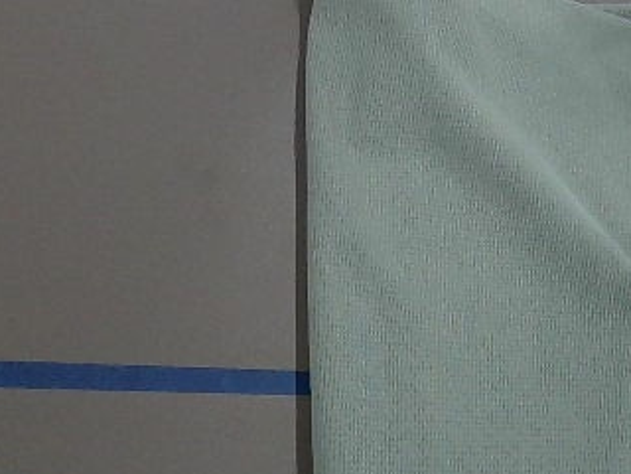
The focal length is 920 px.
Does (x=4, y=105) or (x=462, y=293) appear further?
(x=462, y=293)

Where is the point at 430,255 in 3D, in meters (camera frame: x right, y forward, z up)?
(0.053, 0.424, -0.009)

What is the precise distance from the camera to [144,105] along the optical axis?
0.406 m

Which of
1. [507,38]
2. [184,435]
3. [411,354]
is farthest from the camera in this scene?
[507,38]

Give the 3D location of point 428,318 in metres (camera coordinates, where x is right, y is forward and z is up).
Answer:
(0.051, 0.413, -0.036)

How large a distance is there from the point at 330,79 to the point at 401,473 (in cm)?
18.2

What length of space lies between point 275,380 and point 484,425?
95mm

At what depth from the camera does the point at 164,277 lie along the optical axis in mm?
386

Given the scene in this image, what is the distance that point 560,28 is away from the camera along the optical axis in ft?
1.612

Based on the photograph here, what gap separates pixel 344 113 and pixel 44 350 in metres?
0.171

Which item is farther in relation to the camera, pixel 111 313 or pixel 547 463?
pixel 547 463

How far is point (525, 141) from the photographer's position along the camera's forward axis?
46.0cm

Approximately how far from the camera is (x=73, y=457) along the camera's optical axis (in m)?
0.355

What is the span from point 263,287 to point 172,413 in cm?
6.4

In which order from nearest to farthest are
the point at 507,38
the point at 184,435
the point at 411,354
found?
the point at 184,435
the point at 411,354
the point at 507,38

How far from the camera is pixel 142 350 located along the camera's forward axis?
14.73 inches

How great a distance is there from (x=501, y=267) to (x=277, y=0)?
169 mm

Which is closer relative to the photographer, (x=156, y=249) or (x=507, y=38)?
(x=156, y=249)

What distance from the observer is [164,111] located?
0.408 m

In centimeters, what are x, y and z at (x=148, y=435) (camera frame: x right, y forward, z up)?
(-6.4, 36.6, -7.6)

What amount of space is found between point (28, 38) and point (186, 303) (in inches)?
5.28

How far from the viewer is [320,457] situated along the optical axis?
37.8 cm

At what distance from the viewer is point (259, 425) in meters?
0.379
